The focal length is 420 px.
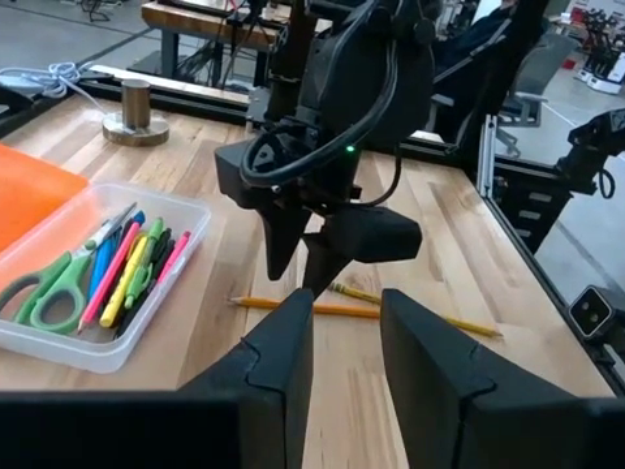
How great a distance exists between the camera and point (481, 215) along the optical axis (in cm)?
66.5

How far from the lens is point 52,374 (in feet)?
0.992

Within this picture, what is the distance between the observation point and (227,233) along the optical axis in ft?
1.599

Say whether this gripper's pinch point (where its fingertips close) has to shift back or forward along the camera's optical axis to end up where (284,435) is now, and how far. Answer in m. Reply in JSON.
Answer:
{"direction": "back", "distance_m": 0.047}

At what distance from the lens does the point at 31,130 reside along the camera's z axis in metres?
0.596

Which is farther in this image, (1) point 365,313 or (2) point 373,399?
(1) point 365,313

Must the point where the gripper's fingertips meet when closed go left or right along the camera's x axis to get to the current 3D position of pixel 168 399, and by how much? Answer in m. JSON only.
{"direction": "left", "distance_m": 0.023}

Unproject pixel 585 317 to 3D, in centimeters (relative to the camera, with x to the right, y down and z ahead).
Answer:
(29.7, 9.0, 45.3)

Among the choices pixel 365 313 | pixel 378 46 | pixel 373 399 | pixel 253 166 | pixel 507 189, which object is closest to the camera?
pixel 378 46

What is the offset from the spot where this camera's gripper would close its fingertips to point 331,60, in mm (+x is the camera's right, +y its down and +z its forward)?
(0, -117, 125)

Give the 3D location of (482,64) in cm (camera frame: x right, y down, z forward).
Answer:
(29.2, -29.2, 72.2)

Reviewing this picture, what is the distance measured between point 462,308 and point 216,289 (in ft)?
0.870

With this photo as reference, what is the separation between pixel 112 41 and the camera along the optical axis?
13.374 ft

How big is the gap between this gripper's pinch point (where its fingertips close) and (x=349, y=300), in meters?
0.332

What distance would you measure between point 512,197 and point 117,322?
767 mm

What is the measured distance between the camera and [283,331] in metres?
0.079

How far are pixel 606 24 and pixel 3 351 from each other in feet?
19.728

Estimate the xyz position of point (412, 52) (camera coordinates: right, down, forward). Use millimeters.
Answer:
(56, -103, 238)

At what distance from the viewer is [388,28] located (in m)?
0.228

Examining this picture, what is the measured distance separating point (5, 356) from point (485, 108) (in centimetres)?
77.1

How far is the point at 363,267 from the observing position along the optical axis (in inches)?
19.19

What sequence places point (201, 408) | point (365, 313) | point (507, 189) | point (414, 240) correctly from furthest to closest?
point (507, 189)
point (365, 313)
point (414, 240)
point (201, 408)

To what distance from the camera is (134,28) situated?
4.633 m

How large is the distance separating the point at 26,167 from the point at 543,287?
63.0 centimetres

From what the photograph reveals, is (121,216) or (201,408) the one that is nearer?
(201,408)

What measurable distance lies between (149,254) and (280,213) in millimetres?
140

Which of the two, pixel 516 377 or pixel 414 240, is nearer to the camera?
pixel 516 377
